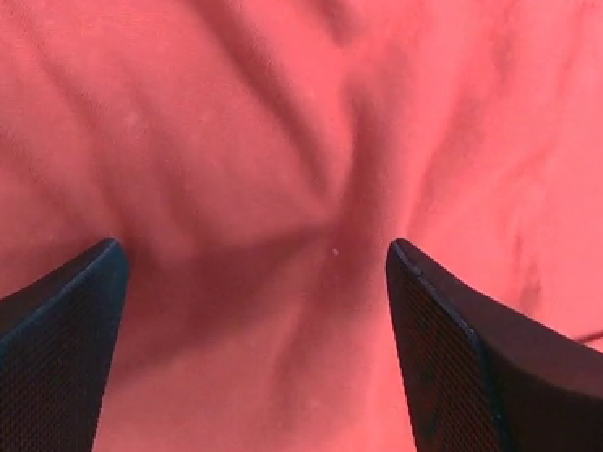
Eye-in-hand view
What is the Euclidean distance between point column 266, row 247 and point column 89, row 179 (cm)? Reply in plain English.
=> Point column 89, row 179 lies at a distance from point column 266, row 247 of about 5 cm.
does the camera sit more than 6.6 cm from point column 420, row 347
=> yes
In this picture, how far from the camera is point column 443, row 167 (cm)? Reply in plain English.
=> Measured from the camera, point column 443, row 167 is 17 cm away.
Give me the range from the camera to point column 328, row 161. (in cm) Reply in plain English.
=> Point column 328, row 161 sits 16 cm from the camera.
